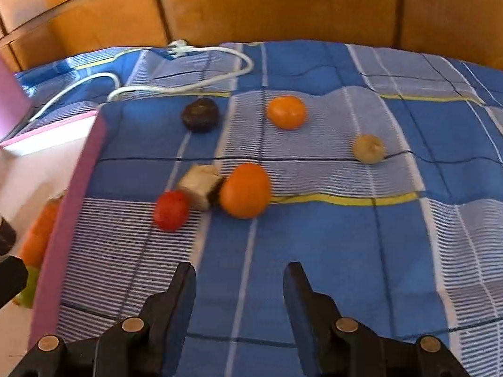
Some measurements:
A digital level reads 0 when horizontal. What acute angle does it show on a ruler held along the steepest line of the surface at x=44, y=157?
5 degrees

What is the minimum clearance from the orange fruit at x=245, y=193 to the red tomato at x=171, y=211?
26mm

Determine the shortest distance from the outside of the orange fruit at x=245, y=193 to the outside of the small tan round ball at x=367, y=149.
84mm

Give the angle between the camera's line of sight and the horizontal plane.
47 degrees

